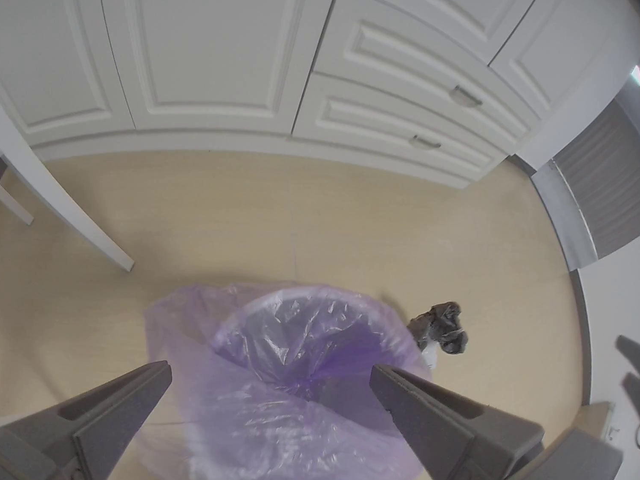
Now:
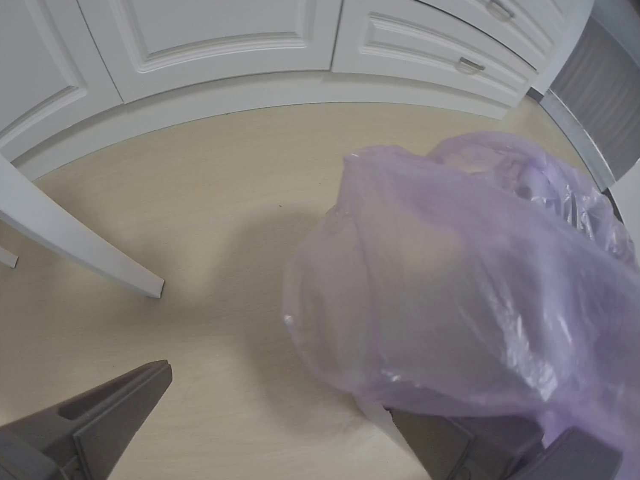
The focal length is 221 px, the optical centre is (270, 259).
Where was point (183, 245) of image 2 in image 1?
[151, 243]
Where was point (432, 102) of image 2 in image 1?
[385, 168]
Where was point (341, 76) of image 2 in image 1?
[300, 139]
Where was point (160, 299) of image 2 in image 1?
[129, 273]
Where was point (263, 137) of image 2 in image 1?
[227, 177]
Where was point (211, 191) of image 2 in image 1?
[179, 211]
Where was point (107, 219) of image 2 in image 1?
[107, 211]
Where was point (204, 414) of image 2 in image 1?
[136, 348]
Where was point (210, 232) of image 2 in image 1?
[170, 239]
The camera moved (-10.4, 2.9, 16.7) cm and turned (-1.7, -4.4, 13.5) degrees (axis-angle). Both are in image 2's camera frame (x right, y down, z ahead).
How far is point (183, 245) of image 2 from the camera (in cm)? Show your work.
Same point in image 1: (151, 243)
Lens distortion: too large to triangulate
Estimated depth ~ 30.4 cm
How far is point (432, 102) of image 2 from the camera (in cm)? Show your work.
Same point in image 1: (385, 168)
Lens distortion: too large to triangulate
Estimated depth ~ 44.7 cm
